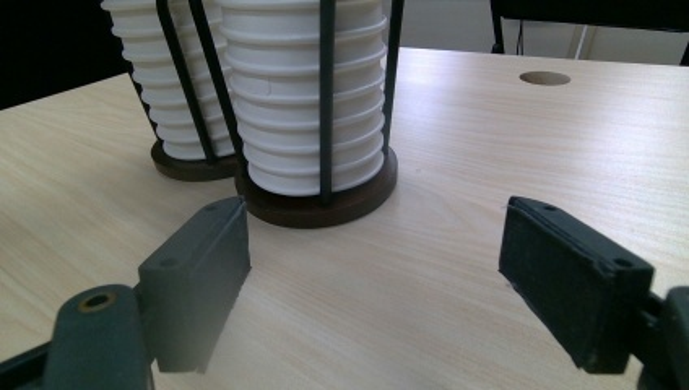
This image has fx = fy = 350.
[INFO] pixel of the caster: not in this picture
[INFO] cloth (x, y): no cloth in view
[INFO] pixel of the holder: 325,195
